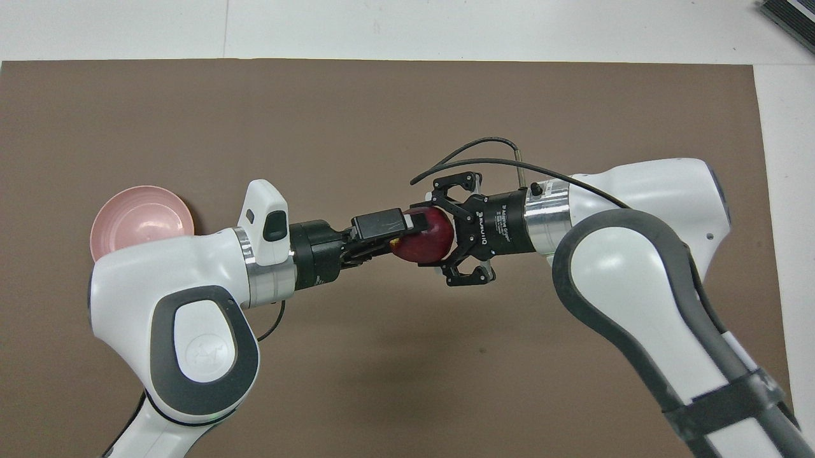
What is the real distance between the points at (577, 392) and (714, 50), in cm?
78.0
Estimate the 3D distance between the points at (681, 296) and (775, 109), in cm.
89.9
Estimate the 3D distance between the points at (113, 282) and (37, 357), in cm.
65.9
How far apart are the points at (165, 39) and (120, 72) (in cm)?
11.8
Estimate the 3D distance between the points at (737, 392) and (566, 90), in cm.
76.7
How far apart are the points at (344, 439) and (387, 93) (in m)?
0.696
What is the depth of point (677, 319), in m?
0.310
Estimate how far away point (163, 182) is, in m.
0.886
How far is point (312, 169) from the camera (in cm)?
89.3
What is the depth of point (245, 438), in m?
0.819
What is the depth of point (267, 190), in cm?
44.2
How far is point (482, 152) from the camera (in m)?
0.901
